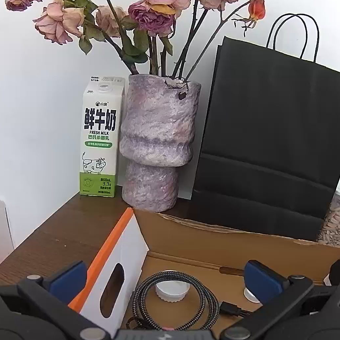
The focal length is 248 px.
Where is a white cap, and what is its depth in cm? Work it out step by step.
Location: (172, 289)
Edge pixels: (155, 291), (188, 291)
Size in pixels = 188 − 155 = 33 px
Actual size ≈ 3.7 cm
Depth = focal length × actual size ÷ size in pixels = 248 × 3.7 ÷ 33 = 27.8 cm
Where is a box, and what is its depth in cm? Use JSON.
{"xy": [234, 241], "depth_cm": 30.3}
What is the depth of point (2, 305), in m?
0.065
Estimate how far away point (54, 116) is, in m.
0.519
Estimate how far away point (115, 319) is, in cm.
21.2
